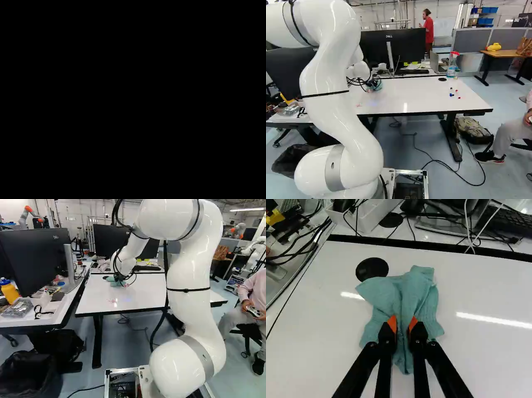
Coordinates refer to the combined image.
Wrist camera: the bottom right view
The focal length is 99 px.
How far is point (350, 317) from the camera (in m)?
0.216
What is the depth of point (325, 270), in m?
0.270
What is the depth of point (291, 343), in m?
0.195
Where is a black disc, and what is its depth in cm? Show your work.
Pixel: (371, 268)
Opposite edges: (355, 272), (387, 264)
Apparent span = √((387 - 355)² + (272 - 264)²) = 33 px
Actual span ≈ 8.9 cm
Depth = focal length × actual span / apparent span = 99 × 8.9 / 33 = 26.7 cm
